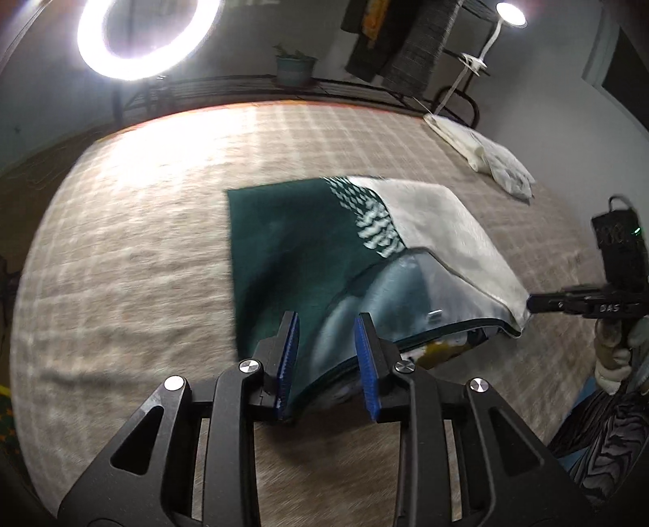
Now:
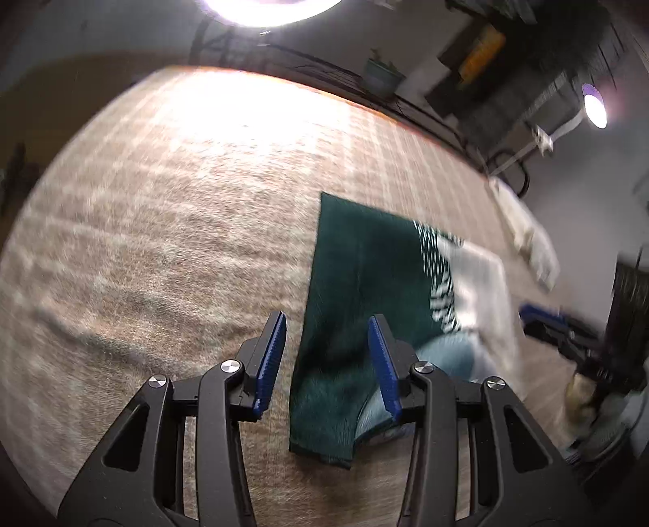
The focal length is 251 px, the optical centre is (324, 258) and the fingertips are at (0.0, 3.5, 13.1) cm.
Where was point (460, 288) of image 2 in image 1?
[398, 212]
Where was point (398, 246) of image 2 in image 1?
[313, 204]
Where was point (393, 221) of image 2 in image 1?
[302, 185]
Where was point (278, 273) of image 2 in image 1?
[203, 274]
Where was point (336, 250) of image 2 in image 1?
[250, 235]
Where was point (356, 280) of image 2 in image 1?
[276, 254]
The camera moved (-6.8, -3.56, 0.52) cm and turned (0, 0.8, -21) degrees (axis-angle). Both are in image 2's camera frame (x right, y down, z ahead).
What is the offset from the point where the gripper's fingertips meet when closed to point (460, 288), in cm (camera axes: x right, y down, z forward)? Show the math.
In image 1: (398, 212)
Lens distortion: too large to triangulate
Depth by eye ≈ 23.6 cm
Right of the camera ≈ 14.5 cm
Down from the camera ≈ 3.1 cm
Offset = (right, down, depth) − fingertips = (14.5, 3.1, 23.6) − (0.0, 3.5, 13.1) = (14.5, -0.4, 10.5) cm
Between the fingers? no
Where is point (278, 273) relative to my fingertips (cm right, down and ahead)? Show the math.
In image 1: (203, 274)
Lens distortion: too large to triangulate
Depth by eye ≈ 18.9 cm
Right of the camera = (x − centre x) × depth / focal length = (278 − 324) × 18.9 / 251 = -3.5 cm
Down from the camera = (y − centre y) × depth / focal length = (273 − 258) × 18.9 / 251 = 1.1 cm
Offset = (right, down, depth) − fingertips = (-3.5, 1.1, 18.9) − (0.0, 3.5, 13.1) = (-3.5, -2.4, 5.8) cm
Between the fingers? no
